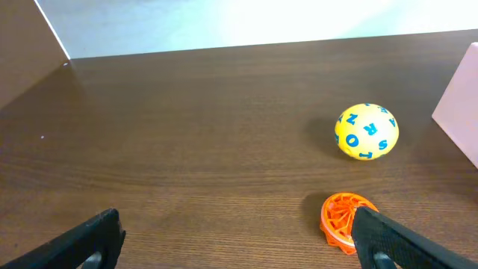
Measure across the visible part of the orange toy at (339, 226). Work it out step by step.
Real span ≈ 5.3 cm
Edges: (330, 245), (357, 195)
Apparent span = √((357 − 330)² + (245 − 195)²) = 57 px
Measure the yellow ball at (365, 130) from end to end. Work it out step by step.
Real span ≈ 6.1 cm
Edges: (353, 106), (378, 156)
Apparent span = √((378 − 353)² + (156 − 106)²) = 56 px
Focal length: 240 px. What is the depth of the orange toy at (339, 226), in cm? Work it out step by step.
Depth = focal length × real span / apparent span = 240 × 5.3 / 57 = 22.3 cm
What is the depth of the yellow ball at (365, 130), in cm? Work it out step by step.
Depth = focal length × real span / apparent span = 240 × 6.1 / 56 = 26.1 cm
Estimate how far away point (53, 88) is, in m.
0.534
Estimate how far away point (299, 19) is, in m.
0.542
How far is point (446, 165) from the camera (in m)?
0.272
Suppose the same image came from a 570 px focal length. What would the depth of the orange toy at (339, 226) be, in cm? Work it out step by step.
Depth = focal length × real span / apparent span = 570 × 5.3 / 57 = 53.0 cm
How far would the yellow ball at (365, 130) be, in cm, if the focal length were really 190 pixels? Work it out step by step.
Depth = focal length × real span / apparent span = 190 × 6.1 / 56 = 20.7 cm
